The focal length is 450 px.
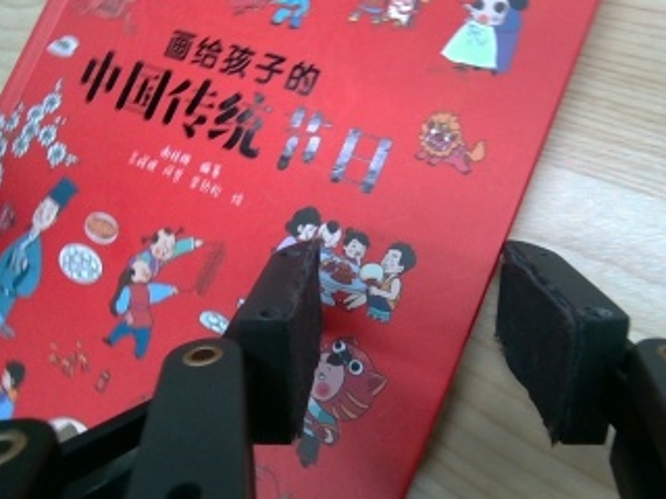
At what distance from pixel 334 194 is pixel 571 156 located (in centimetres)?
6.2

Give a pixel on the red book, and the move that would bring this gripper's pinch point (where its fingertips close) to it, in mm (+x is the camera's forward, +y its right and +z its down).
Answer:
(192, 156), offset (30, -61, -34)

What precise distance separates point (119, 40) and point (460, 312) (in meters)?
0.144

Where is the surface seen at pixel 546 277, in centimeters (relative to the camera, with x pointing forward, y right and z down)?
(7.5, 3.7, 0.5)

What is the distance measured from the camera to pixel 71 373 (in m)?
0.132

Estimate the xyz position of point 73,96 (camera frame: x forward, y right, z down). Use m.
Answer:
(0.160, -0.087, -0.052)

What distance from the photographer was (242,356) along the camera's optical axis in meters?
0.068

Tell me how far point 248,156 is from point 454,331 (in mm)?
74

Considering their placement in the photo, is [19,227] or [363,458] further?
[19,227]

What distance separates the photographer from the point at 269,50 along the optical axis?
0.130 metres

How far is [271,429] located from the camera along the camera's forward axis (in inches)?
2.86

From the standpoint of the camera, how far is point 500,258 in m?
0.095

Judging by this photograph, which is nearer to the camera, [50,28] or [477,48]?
[477,48]

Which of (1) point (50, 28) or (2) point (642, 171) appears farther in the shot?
(1) point (50, 28)

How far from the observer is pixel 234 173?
0.421 feet

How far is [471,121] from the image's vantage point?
101 millimetres

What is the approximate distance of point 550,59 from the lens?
0.105 m

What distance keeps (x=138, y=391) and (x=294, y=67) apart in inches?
3.68
